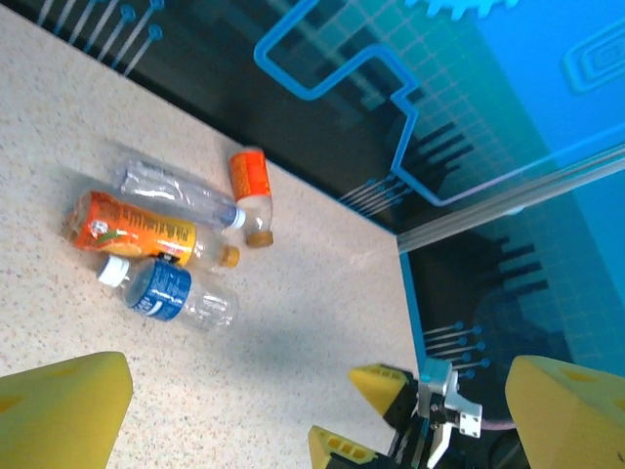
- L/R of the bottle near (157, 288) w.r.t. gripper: left
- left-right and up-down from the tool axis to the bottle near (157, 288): left by 6.7 inches and down by 6.4 inches
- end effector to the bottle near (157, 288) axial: 10.3 inches
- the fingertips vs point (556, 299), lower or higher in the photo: lower
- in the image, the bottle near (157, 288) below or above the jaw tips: above
